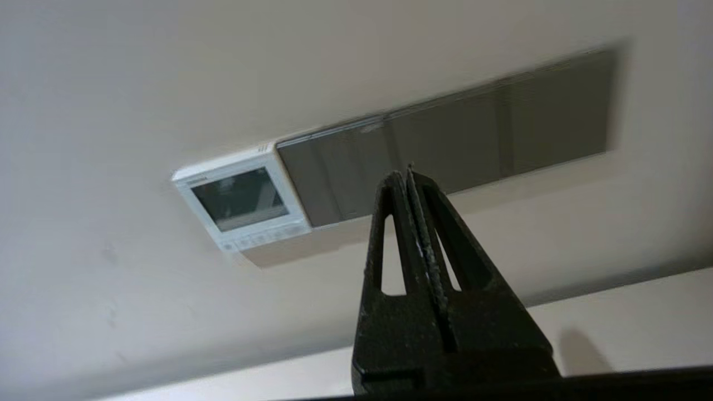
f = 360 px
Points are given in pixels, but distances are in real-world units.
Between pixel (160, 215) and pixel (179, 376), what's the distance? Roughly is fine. They're about 27 cm apart.
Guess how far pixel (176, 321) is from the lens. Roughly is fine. Roughly 40 cm.
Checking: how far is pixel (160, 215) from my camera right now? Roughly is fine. Depth: 31 cm.
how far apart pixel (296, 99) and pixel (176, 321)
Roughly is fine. About 30 cm apart.
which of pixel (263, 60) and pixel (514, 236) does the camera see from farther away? Pixel (514, 236) is further away.
